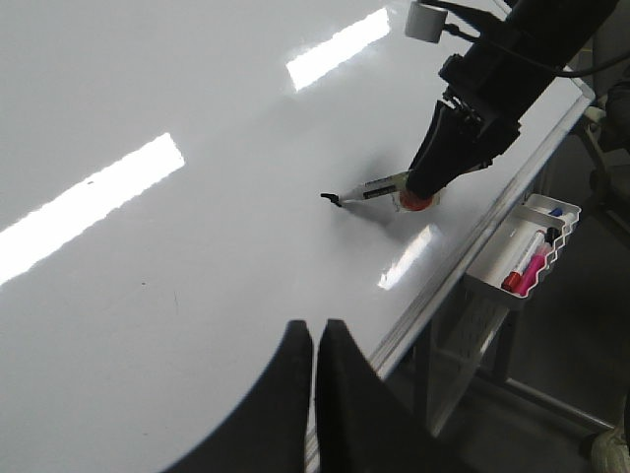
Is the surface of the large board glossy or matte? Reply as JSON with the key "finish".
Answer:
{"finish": "glossy"}
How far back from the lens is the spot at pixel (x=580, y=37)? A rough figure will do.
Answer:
32 cm
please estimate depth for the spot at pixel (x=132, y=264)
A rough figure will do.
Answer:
33 cm
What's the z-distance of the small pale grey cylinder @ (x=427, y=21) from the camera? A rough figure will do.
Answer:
33 cm
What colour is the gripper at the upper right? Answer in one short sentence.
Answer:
The gripper at the upper right is black.
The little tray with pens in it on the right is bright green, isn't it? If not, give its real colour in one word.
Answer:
White
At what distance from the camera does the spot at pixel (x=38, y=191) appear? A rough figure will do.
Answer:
32 cm
